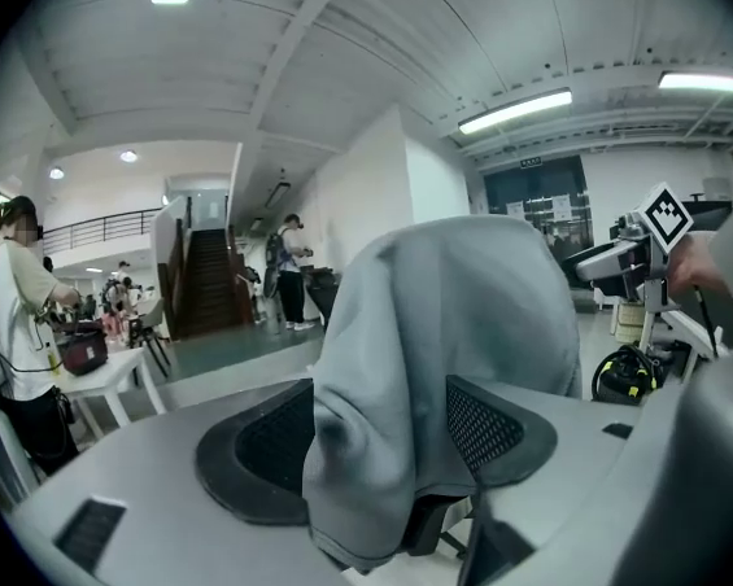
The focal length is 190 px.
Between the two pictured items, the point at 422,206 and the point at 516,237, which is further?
the point at 422,206

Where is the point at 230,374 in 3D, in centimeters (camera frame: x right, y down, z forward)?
(-141.6, 84.4, 177.3)

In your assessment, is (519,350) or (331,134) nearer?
(519,350)

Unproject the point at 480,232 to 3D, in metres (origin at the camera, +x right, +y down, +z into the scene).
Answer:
(0.089, -0.047, 0.135)

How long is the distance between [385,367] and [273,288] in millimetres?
2845

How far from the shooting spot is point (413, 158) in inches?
69.39

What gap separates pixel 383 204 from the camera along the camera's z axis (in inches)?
80.80

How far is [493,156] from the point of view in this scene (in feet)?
8.713

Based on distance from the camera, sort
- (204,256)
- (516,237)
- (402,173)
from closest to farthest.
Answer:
(516,237)
(402,173)
(204,256)

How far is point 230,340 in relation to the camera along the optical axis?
2670mm

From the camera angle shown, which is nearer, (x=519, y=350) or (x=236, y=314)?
(x=519, y=350)

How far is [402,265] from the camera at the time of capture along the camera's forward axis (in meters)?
0.132

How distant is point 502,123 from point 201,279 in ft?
22.254

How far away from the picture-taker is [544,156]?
6.985ft

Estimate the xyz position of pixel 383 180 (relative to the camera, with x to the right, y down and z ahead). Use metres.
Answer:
(0.172, -1.248, 1.983)

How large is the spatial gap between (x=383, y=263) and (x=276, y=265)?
8.943 ft

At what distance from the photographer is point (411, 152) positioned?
1751 mm

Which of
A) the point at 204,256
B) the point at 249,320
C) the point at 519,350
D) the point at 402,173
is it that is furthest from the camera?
the point at 204,256

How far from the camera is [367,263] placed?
0.456ft

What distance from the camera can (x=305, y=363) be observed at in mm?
2313

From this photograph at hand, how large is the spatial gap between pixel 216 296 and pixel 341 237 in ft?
11.577

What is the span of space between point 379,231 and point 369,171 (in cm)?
76.6

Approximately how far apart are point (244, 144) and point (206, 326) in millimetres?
3508
